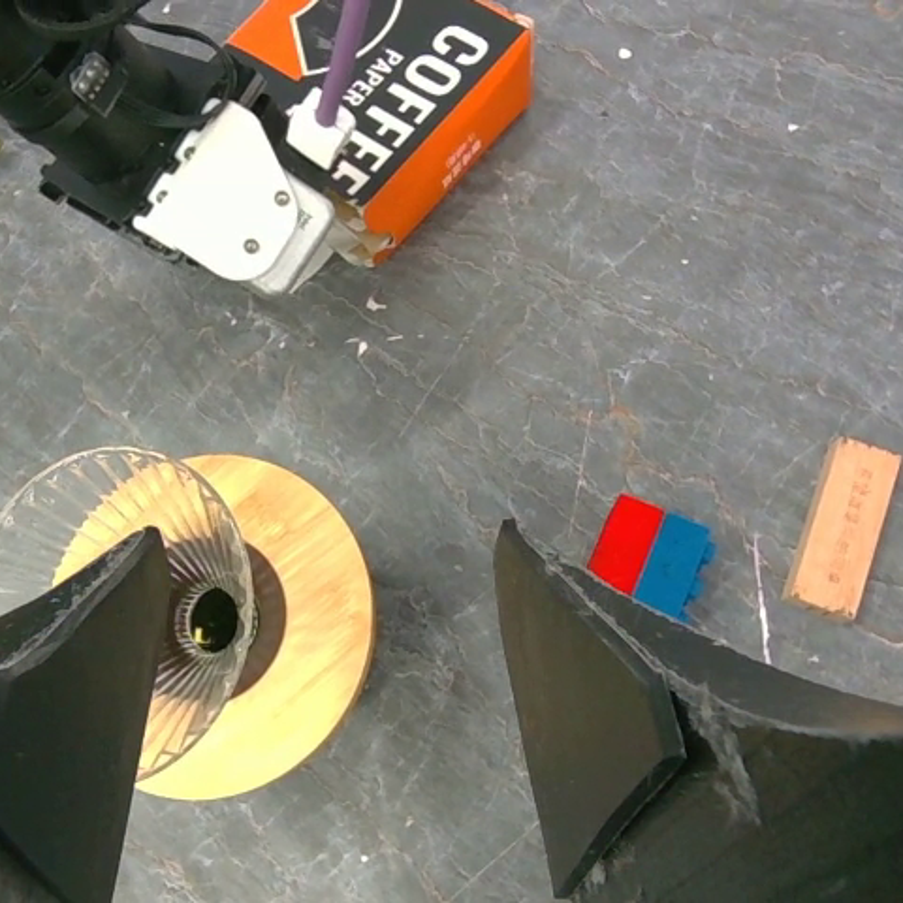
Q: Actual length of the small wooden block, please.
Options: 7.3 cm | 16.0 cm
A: 7.3 cm
